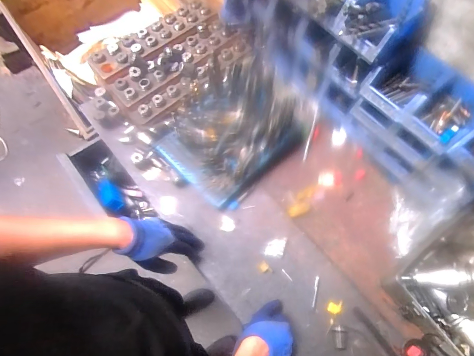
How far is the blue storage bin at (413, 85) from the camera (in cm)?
57.8
